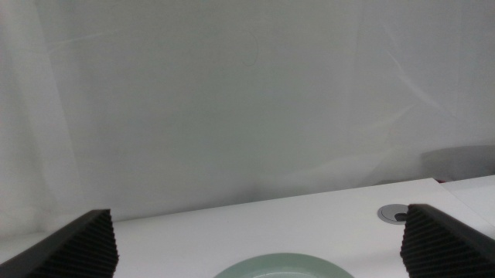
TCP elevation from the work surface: 21.7 centimeters
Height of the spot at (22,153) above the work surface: 14.1 centimeters
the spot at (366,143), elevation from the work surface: 7.1 centimeters
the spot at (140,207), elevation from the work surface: 1.5 centimeters
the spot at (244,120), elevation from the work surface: 14.7 centimeters
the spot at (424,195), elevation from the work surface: 0.0 centimeters
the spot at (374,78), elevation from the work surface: 18.9 centimeters
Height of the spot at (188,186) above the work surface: 4.1 centimeters
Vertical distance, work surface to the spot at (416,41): 24.1 centimeters
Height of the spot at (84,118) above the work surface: 18.5 centimeters
